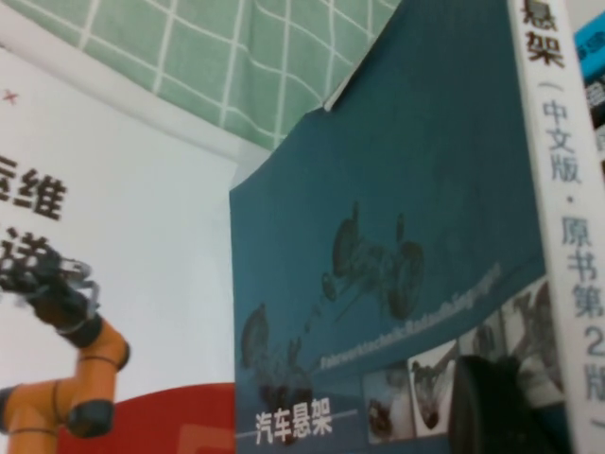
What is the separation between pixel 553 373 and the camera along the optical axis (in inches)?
3.64

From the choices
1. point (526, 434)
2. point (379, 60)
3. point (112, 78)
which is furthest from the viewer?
point (112, 78)

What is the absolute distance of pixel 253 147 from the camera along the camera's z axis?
11.92 inches

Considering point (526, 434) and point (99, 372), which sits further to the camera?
point (99, 372)

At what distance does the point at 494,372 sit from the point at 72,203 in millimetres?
179

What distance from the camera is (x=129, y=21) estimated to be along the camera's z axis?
0.28 meters

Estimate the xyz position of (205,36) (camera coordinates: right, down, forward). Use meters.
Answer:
(-0.048, -0.106, 0.308)

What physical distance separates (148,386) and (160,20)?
18.1 cm

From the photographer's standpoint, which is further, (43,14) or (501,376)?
(43,14)

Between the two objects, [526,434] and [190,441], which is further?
[190,441]

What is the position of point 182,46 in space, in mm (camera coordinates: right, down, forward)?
(-57, -96, 295)

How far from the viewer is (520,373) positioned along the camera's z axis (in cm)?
10.2

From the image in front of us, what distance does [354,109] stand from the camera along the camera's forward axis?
20.2 cm

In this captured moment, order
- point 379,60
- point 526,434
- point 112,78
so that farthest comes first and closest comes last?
point 112,78, point 379,60, point 526,434

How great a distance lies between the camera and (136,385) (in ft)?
0.72

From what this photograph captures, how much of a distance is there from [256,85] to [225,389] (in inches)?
6.73

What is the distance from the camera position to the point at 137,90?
267 millimetres

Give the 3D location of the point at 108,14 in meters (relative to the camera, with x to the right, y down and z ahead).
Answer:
(-0.088, -0.103, 0.272)

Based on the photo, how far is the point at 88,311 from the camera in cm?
21.3

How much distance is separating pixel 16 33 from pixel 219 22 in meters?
0.12

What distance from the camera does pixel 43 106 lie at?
0.768 feet

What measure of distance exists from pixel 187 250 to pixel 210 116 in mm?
76

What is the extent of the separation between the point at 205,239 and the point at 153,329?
5.0cm
